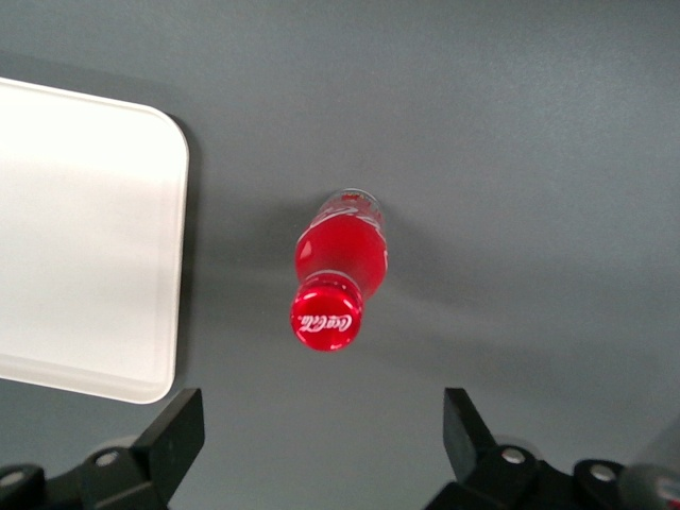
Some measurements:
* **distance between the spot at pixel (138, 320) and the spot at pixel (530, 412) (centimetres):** 36.9
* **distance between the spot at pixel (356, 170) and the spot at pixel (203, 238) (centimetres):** 14.0
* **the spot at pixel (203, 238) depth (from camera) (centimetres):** 34.4
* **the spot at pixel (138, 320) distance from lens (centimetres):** 36.6
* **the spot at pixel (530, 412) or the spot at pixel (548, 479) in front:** spot at pixel (548, 479)
